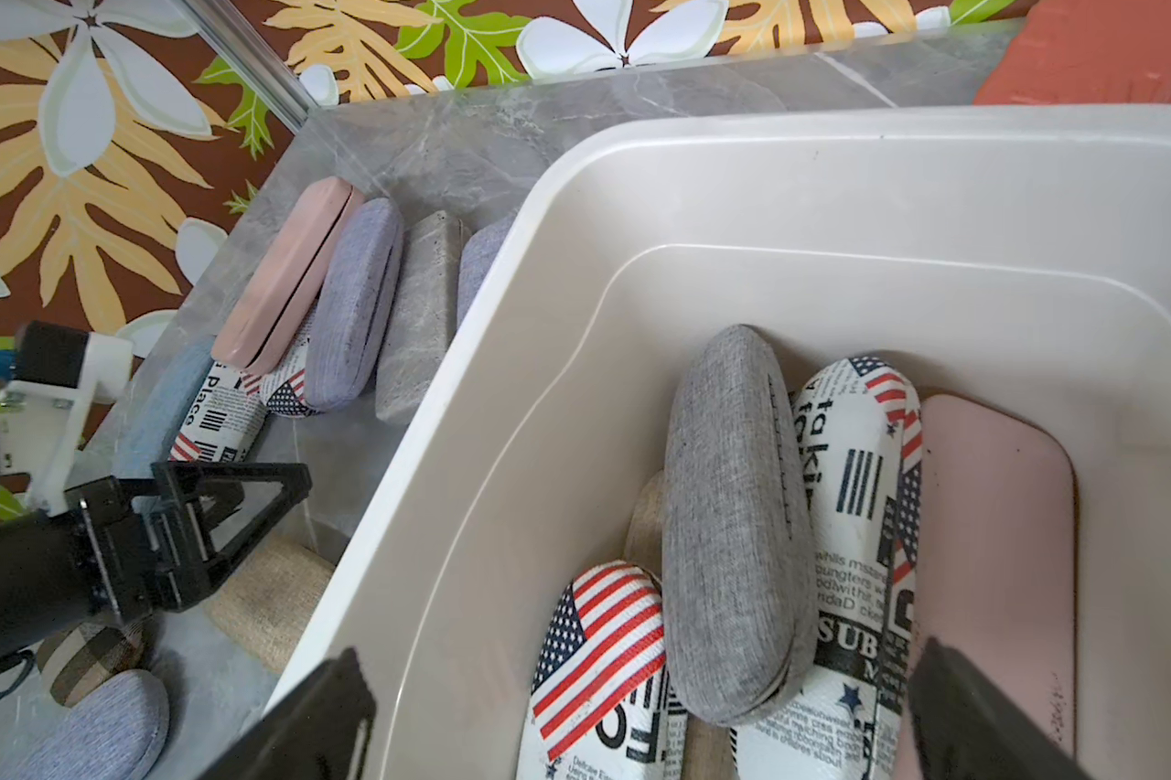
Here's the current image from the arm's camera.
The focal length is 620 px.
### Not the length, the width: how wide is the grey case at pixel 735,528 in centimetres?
5.6

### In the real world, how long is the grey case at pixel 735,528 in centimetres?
15.0

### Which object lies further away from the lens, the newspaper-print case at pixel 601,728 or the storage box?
newspaper-print case

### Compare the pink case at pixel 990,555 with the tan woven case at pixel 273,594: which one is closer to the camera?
pink case

